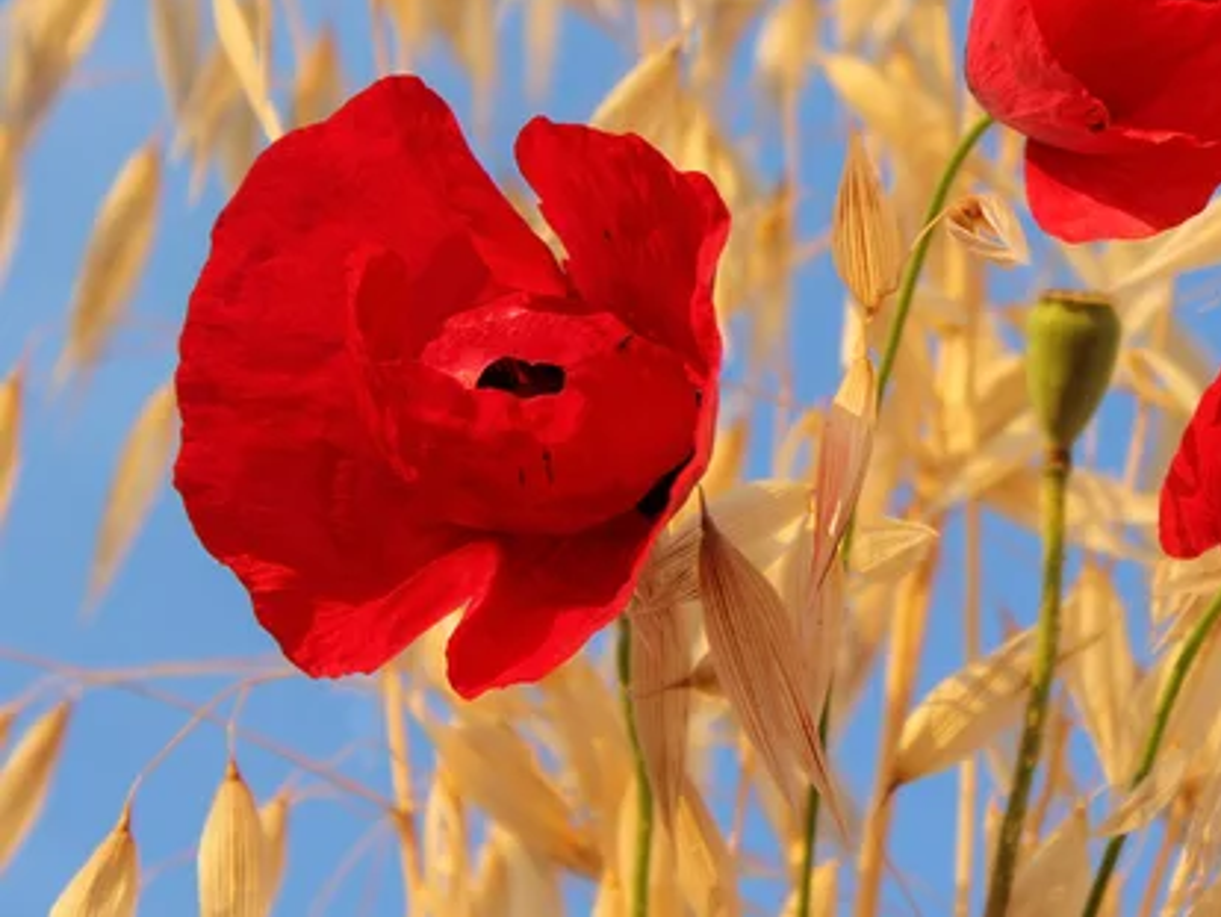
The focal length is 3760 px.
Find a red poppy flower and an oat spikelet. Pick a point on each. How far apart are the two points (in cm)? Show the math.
Red poppy flower: pixel (446, 384), depth ≈ 37.1 cm
Oat spikelet: pixel (762, 667), depth ≈ 38.3 cm
Difference across the image ≈ 4.2 cm
Depth difference = 38.3 − 37.1 = 1.2 cm
Distance = √(difference across the image² + depth difference²) = √(4.2² + 1.2²) = 4.4 cm
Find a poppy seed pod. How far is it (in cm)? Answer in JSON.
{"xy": [1069, 361], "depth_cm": 42.8}
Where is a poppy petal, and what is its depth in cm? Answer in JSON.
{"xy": [299, 372], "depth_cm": 38.6}
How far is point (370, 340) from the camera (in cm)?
38.3
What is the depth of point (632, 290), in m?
0.39
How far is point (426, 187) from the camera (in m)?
0.39
